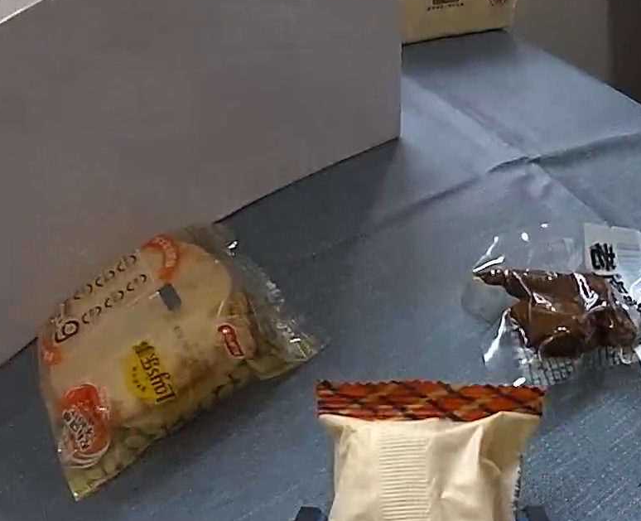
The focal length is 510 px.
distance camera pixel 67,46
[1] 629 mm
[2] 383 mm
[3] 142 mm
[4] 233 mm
3
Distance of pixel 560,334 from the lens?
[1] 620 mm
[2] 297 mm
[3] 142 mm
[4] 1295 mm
3
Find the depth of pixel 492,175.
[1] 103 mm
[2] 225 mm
2
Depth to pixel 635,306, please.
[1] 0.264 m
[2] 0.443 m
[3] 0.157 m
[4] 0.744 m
3
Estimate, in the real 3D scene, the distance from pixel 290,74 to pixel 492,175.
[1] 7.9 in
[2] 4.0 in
2
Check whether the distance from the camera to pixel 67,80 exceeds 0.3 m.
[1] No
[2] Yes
1
